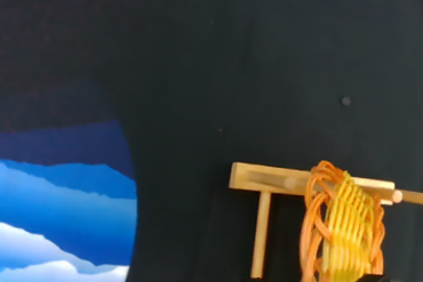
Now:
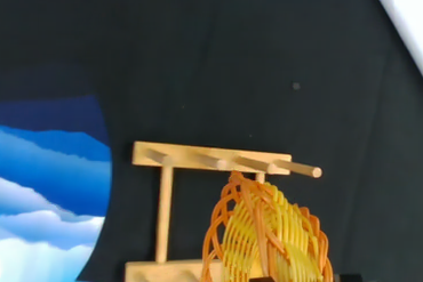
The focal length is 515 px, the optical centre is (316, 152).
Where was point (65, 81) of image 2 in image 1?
[81, 104]
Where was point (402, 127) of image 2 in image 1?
out of view
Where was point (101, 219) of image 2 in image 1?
[124, 269]
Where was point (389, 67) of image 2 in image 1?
out of view
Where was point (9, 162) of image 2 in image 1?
[16, 204]
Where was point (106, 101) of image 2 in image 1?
[130, 126]
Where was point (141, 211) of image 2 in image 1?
[173, 256]
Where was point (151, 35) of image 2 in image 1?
[180, 47]
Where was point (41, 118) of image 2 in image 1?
[53, 149]
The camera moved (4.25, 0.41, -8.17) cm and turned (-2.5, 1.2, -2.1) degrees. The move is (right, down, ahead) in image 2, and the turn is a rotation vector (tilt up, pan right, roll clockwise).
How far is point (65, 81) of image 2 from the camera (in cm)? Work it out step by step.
Match in image 1: (81, 104)
Lens distortion: small
Corrected for the turn = (81, 104) rotated by (2.5, -1.2, 2.1) degrees = (69, 72)
Parallax in y = 72 - 81 = -9 px, too small to triangulate
Depth ≈ 46.3 cm
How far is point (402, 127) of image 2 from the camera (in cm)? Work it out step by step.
Match in image 1: out of view, so can't triangulate
Depth ≈ 62.8 cm
